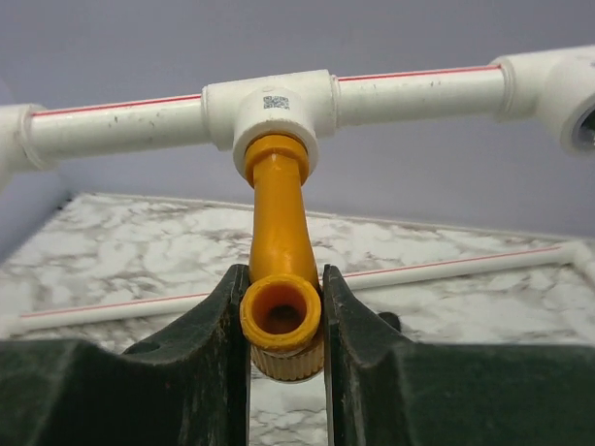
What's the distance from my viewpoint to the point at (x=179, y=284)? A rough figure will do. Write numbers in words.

sixty-two centimetres

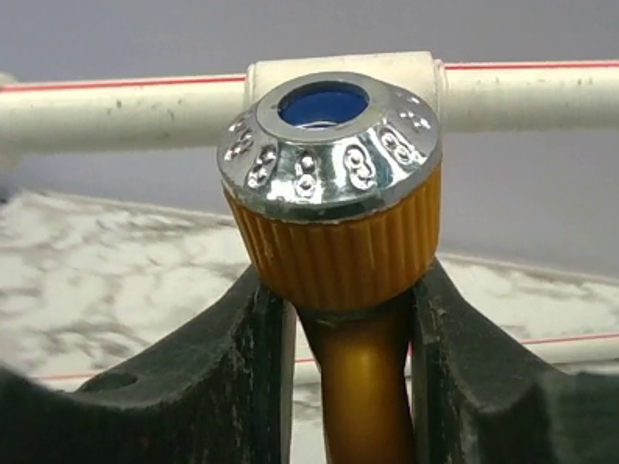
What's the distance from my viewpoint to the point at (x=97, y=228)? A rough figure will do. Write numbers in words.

eighty-two centimetres

